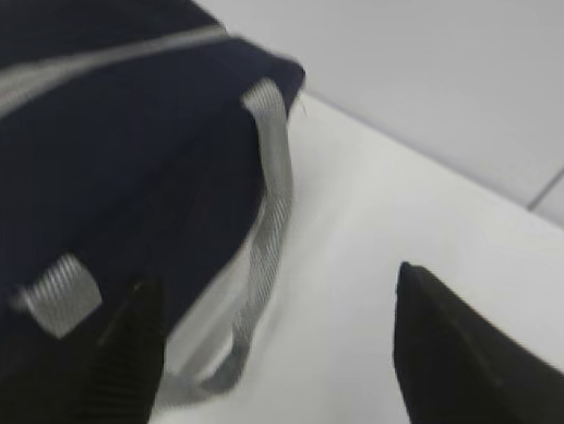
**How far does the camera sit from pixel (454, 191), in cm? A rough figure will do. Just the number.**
45

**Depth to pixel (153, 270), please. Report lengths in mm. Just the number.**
182

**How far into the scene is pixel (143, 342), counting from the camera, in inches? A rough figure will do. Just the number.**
4

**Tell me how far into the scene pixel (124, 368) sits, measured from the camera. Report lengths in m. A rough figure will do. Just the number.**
0.09

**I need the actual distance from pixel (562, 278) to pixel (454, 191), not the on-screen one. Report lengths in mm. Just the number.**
104

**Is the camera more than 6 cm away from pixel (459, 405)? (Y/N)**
Y.

